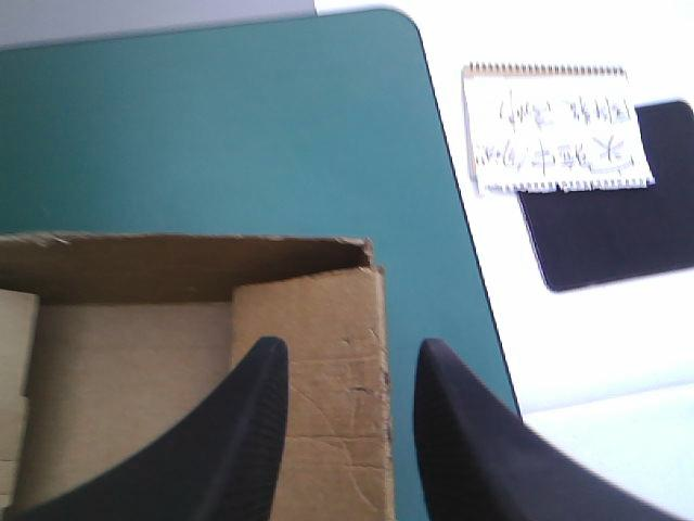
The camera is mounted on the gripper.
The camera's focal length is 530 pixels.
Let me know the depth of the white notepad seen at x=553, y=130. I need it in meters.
0.467 m

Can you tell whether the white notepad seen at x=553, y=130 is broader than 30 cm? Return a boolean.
false

